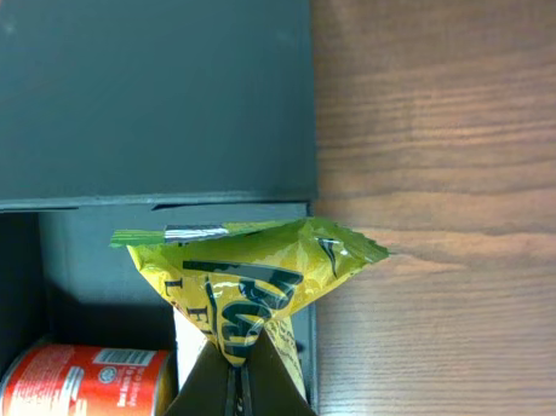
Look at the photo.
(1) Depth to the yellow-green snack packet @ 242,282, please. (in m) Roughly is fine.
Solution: It's 0.08 m away.
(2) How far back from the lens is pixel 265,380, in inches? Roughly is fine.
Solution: Pixel 265,380 sits about 3 in away.
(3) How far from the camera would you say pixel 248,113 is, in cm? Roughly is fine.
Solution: About 19 cm from the camera.
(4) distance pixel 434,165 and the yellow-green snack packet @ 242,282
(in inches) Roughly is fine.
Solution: That's roughly 8 in.
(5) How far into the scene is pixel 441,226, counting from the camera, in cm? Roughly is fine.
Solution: 26 cm or so.
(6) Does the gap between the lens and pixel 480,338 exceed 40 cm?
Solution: no
